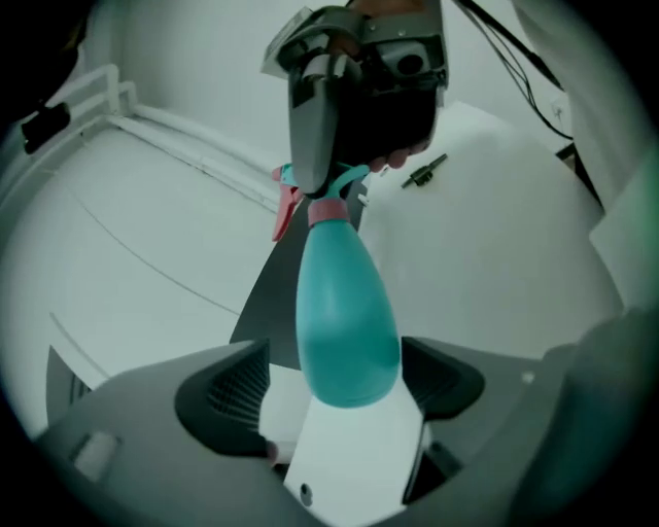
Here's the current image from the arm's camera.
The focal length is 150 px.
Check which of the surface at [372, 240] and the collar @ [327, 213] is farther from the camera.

The surface at [372, 240]

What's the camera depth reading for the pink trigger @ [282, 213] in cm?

12.8 centimeters

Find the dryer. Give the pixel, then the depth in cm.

I'd need a view that shows the dryer, and this one doesn't.

